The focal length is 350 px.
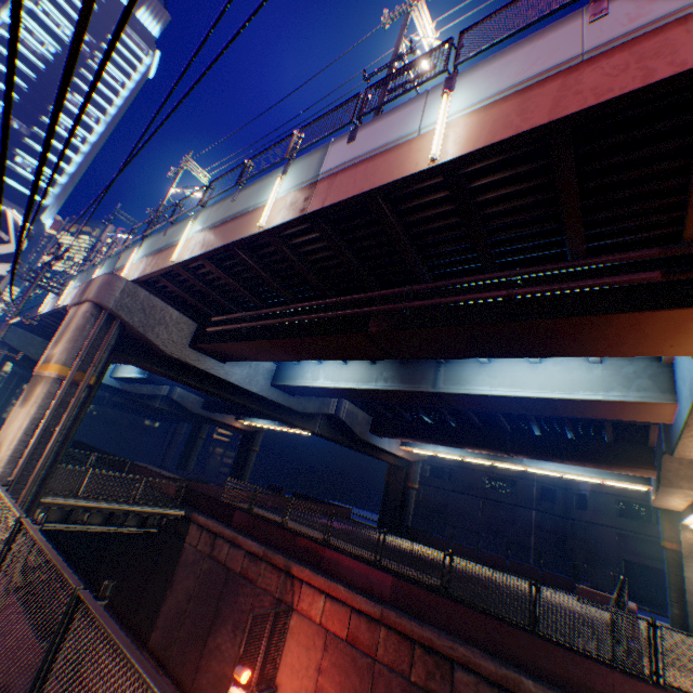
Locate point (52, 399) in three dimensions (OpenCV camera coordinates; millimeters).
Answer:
(-11215, 2003, 13219)

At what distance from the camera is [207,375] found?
60.4 feet

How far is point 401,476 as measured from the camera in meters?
35.6

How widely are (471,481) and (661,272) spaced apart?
41.1 meters

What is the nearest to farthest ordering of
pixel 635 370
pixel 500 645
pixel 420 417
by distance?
pixel 500 645 → pixel 635 370 → pixel 420 417

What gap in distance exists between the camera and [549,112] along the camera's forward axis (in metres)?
5.38

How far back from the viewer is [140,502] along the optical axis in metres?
17.5

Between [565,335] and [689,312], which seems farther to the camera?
[565,335]

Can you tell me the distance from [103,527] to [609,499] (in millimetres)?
42100

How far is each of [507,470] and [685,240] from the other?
39.8 metres

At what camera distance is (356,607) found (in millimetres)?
11922

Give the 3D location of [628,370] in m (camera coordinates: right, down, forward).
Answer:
(8.78, 0.76, 10.78)

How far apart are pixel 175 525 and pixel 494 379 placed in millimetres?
18531

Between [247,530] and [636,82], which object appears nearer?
[636,82]

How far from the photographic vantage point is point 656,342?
7332 millimetres

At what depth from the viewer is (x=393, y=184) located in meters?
7.05

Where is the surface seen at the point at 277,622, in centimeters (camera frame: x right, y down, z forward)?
(-266, 1068, 1343)

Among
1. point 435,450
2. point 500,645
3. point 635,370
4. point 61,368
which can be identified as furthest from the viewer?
point 435,450

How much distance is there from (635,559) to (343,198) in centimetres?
4221

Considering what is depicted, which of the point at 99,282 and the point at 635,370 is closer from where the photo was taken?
the point at 635,370

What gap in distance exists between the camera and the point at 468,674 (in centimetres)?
951

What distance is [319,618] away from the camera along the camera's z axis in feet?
41.0

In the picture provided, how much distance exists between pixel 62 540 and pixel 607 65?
125 feet
